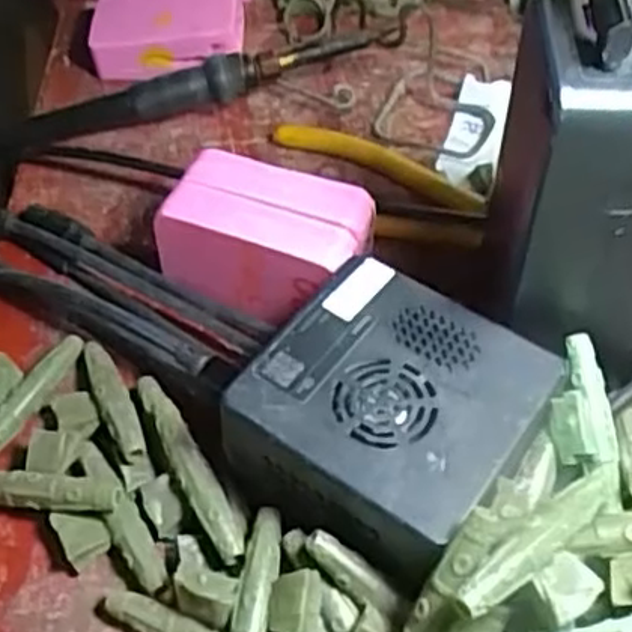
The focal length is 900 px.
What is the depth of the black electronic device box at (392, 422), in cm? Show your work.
Edge pixels: (263, 349), (498, 481)
Actual span ~ 8.0 cm
Apparent span = sqrt((498 - 263)**2 + (481 - 349)**2) = 270 px
Depth = focal length * actual span / apparent span = 900 * 8.0 / 270 = 26.7 cm
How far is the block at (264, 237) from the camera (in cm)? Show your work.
Edge pixels: (164, 198), (366, 251)
Actual span ~ 7.5 cm
Apparent span = sqrt((366 - 164)**2 + (251 - 198)**2) = 209 px
Depth = focal length * actual span / apparent span = 900 * 7.5 / 209 = 32.3 cm
